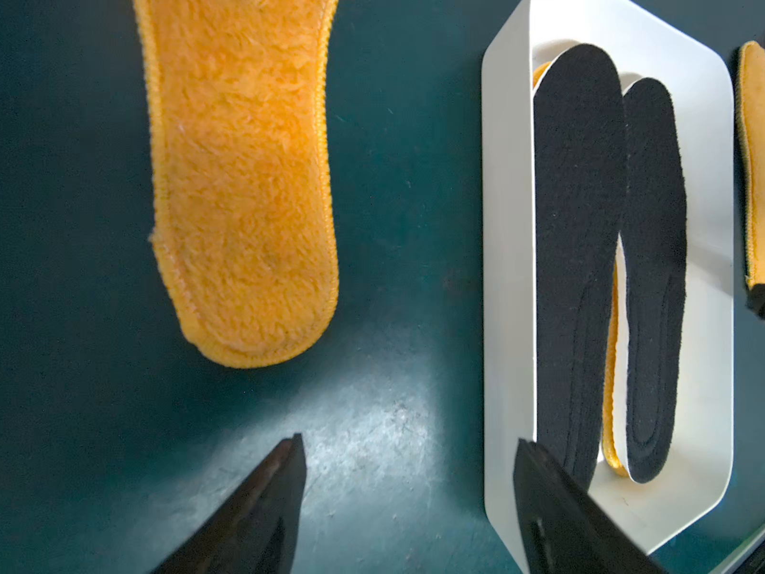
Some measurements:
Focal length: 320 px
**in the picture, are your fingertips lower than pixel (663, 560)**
no

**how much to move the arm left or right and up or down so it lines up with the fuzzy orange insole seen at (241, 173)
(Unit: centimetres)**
left by 6.0 centimeters, then up by 6.8 centimeters

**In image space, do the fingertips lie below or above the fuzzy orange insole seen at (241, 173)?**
below

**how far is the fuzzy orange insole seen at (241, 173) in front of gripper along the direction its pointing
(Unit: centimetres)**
approx. 5.3 centimeters

